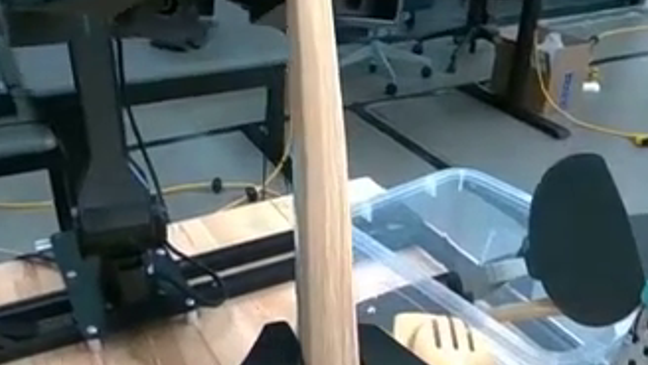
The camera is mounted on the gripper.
I want to know how far the surface at x=465, y=241 is from the camera.
A) 2.4 feet B) 4.7 feet C) 1.2 feet D) 0.6 feet
Answer: A)
Distance of the surface at x=558, y=289 from camera < 3.8 feet?
A) Yes B) No
Answer: A)
checking depth order, the surface at x=182, y=143 or the surface at x=447, y=340 nearer the camera?
A) the surface at x=447, y=340 B) the surface at x=182, y=143
Answer: A)
